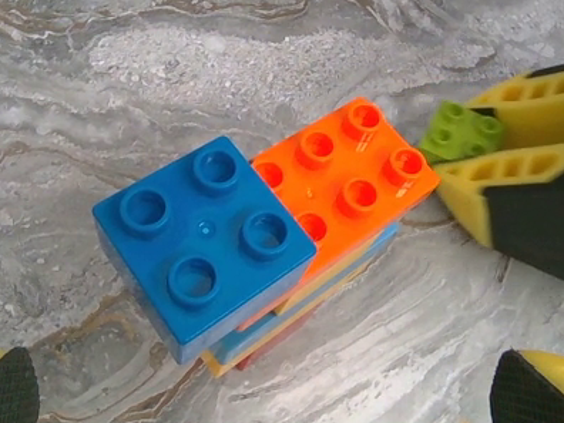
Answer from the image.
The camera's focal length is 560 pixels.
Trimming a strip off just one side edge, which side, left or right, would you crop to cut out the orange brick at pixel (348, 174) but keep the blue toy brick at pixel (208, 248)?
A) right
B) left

A)

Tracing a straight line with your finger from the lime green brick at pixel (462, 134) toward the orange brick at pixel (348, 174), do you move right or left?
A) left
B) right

A)

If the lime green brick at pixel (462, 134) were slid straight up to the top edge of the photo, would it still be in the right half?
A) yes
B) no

A)

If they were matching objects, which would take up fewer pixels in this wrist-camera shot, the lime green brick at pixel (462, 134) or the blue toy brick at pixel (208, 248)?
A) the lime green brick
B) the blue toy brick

A)

